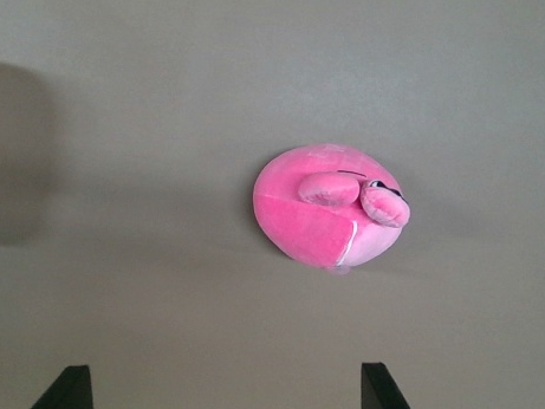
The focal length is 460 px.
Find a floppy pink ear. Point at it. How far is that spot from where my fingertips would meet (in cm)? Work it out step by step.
Where the fingertips would meet: pixel (226, 373), depth ≈ 16.4 cm
Floppy pink ear: pixel (329, 189), depth ≈ 45.2 cm
Forward = object depth − fingertip depth = 45.2 − 16.4 = 28.8 cm
Right of the fingertips ≈ 8.2 cm
Down from the fingertips ≈ -7.6 cm
Distance = √(forward² + right² + down²) = √(28.8² + 8.2² + (-7.6)²) = 30.9 cm
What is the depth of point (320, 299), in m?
0.665
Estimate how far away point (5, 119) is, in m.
0.638
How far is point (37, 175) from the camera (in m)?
0.650
